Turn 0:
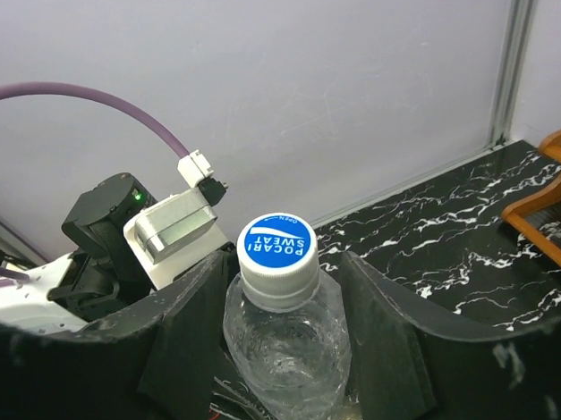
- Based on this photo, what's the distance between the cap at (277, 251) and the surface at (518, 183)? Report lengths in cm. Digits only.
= 76
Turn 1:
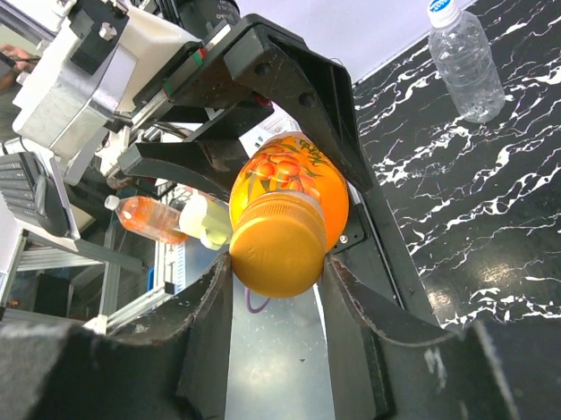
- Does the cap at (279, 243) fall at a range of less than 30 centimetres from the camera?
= yes
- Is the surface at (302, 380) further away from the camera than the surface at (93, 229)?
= no
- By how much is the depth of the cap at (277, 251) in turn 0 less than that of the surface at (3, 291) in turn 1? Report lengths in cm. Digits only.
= 167
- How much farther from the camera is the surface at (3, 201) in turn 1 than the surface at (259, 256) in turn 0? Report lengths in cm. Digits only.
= 190
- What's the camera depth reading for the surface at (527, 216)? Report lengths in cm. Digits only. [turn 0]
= 64
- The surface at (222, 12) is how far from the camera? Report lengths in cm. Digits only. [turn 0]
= 52
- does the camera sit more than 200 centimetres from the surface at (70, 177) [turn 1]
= no
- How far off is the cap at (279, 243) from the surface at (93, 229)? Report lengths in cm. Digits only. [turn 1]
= 312
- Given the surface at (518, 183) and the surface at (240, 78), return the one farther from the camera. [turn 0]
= surface at (518, 183)
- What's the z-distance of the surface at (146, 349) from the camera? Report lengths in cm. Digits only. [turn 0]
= 6
